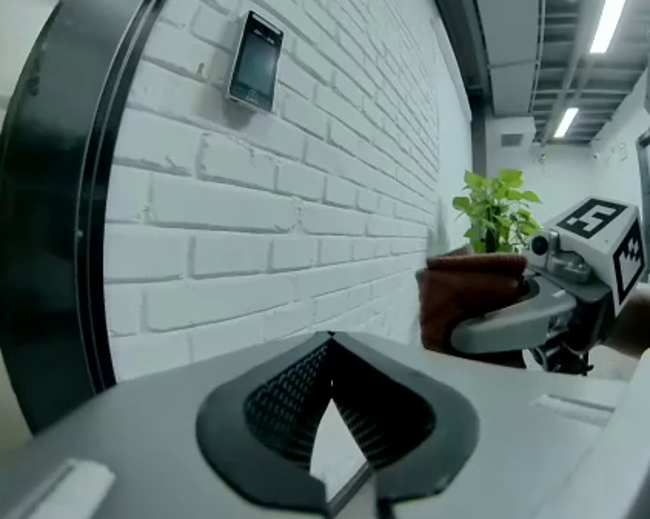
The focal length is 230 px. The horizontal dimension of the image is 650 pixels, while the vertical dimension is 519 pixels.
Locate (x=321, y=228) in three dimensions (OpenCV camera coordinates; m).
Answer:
(-0.008, -0.062, 0.468)

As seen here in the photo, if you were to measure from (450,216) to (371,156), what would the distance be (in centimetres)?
129.3

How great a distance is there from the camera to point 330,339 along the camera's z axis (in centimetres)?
10.5

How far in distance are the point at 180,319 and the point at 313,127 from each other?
39.4 cm

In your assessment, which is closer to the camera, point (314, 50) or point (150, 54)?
point (150, 54)

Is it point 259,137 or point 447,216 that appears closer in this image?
point 259,137

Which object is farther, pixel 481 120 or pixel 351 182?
pixel 481 120

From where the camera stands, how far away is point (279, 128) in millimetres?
342

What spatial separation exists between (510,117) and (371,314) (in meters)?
4.202

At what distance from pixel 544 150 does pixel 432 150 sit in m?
4.656

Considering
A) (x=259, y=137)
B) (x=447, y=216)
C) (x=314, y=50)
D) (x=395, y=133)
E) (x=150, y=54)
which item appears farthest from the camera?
(x=447, y=216)

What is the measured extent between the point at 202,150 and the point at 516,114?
14.760 feet

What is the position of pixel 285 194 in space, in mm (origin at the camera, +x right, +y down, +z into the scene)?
(-68, -109, 382)

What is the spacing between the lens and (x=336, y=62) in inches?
16.28

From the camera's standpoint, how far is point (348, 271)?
1.899 feet

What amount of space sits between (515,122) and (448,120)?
263.6cm

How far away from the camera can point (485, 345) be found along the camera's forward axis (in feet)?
0.474

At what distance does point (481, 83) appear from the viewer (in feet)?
7.992

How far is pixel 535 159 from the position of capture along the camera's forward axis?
3.330m

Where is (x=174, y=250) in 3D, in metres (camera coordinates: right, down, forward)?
(-0.184, -0.007, 0.260)

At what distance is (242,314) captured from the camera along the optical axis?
1.165 feet

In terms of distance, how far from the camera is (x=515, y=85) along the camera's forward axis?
6.375ft

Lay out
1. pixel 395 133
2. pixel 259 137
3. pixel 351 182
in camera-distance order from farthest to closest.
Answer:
pixel 395 133 → pixel 351 182 → pixel 259 137
